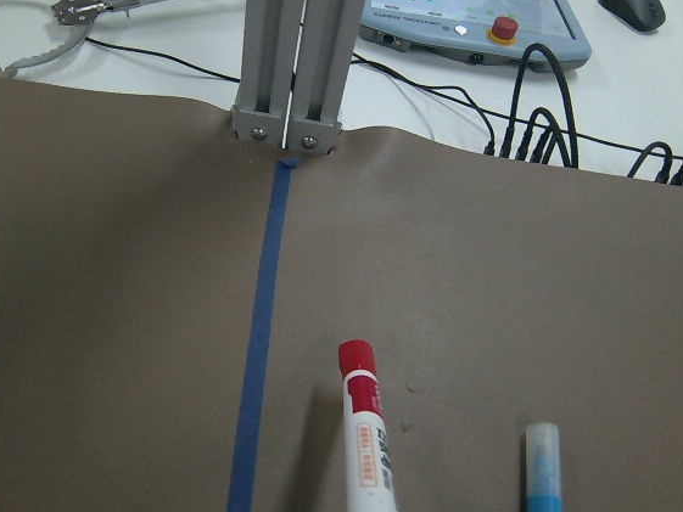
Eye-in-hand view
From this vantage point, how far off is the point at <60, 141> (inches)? The point at <60, 141> sits about 13.5 inches away.
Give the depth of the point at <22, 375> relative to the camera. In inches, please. The depth is 9.9 inches.
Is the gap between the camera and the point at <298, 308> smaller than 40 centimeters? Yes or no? Yes
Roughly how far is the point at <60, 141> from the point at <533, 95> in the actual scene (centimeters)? approx 53.8 centimeters
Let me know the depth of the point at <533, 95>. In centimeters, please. Approximately 68.0 centimeters.
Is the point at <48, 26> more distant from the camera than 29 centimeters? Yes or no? Yes
